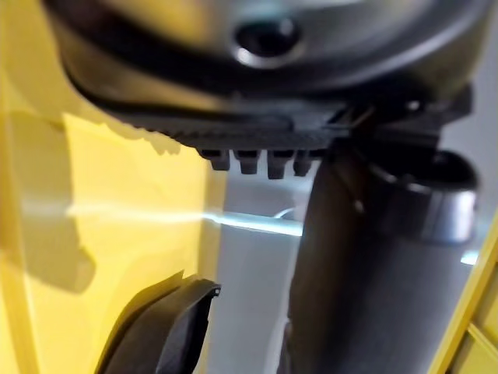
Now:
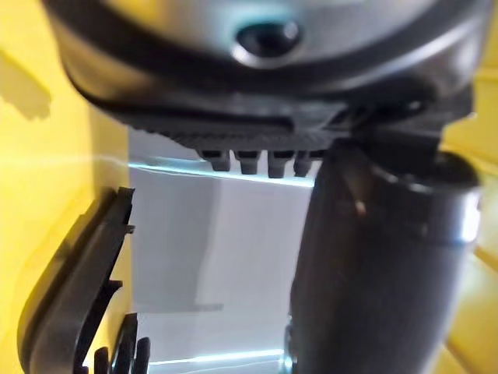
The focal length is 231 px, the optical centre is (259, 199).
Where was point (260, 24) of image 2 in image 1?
moved
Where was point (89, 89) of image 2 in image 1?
on the gripper
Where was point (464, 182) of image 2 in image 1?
on the gripper
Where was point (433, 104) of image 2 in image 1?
on the gripper
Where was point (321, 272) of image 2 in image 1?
on the gripper
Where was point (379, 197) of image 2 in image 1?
on the gripper
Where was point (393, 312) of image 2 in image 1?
on the gripper
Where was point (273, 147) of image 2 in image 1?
on the gripper
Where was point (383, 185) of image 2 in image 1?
on the gripper
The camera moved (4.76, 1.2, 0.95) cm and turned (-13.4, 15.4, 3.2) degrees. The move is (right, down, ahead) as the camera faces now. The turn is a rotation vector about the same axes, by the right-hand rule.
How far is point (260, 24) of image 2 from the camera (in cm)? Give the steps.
Same point in image 1: it moved, so can't triangulate
Estimated depth ≈ 4.2 cm
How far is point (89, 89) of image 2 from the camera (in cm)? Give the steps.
Same point in image 1: it moves with the camera, so can't triangulate
Estimated depth ≈ 5.1 cm
